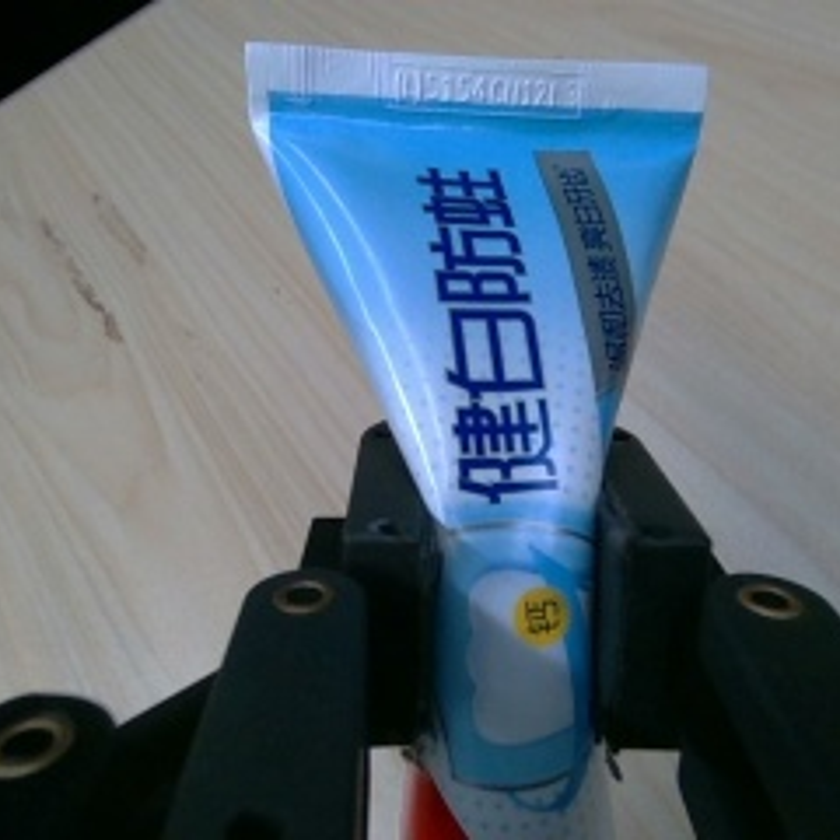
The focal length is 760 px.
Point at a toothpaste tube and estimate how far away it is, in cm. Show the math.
Position in the image: (484, 173)
Edge pixels: (439, 784), (476, 60)
Apparent span = sqrt((476 - 439)^2 + (784 - 60)^2) = 725 px
Real span ≈ 8.3 cm
Depth = focal length * real span / apparent span = 760 * 8.3 / 725 = 8.7 cm
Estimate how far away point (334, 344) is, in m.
0.243
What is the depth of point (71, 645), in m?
0.213
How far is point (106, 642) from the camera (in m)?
0.211
